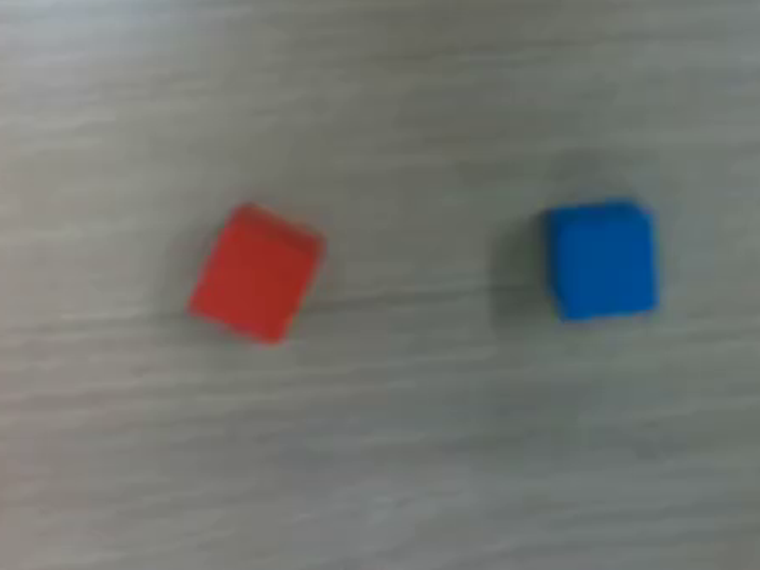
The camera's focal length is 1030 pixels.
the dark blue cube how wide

1.1 inches

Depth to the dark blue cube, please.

10.6 inches

